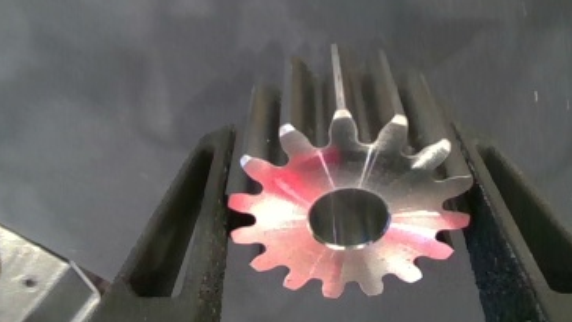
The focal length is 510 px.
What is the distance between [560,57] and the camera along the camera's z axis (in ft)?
0.520

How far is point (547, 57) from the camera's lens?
0.159 meters

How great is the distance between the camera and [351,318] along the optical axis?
0.243 m

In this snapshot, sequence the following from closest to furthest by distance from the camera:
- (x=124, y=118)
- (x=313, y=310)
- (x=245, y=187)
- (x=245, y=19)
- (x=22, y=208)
(x=245, y=187) < (x=245, y=19) < (x=124, y=118) < (x=22, y=208) < (x=313, y=310)

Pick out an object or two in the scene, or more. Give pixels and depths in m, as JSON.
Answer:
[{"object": "larger gear", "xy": [352, 215], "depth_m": 0.104}]

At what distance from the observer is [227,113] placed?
0.179 m

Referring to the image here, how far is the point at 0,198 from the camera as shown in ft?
0.690

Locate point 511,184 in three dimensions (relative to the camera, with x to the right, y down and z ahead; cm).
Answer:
(4.4, 0.5, 9.8)

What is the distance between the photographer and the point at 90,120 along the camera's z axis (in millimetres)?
184

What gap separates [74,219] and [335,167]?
158 mm

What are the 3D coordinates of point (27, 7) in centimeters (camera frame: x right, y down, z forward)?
(-8.1, -4.8, 16.1)

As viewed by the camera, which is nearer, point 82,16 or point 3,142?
point 82,16

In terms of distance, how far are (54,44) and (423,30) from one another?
119 mm

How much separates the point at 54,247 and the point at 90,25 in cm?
11.0

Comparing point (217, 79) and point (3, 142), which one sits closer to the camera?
point (217, 79)

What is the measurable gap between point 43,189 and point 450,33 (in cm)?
16.4

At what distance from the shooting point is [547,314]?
71mm

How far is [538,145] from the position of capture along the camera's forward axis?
0.178 meters
